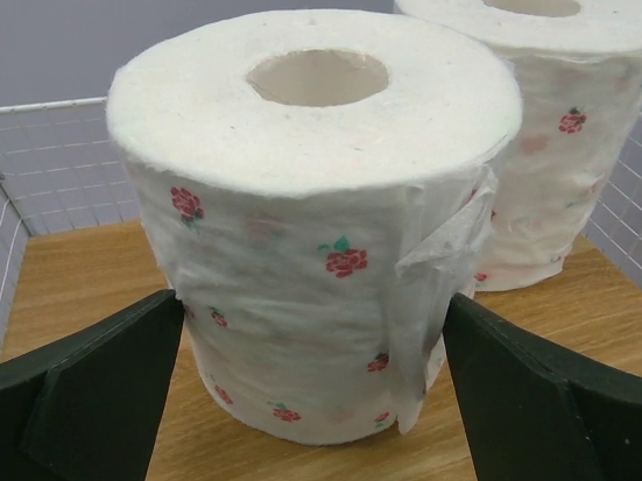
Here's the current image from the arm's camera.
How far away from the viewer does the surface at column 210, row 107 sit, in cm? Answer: 9.7 cm
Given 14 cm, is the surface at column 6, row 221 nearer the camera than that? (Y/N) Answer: N
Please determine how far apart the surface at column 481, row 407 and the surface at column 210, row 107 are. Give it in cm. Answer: 9.4 cm
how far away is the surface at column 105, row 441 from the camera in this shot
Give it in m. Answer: 0.097 m
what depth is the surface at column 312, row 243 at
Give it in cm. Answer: 8.9 cm
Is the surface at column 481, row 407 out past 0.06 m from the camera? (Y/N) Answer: Y
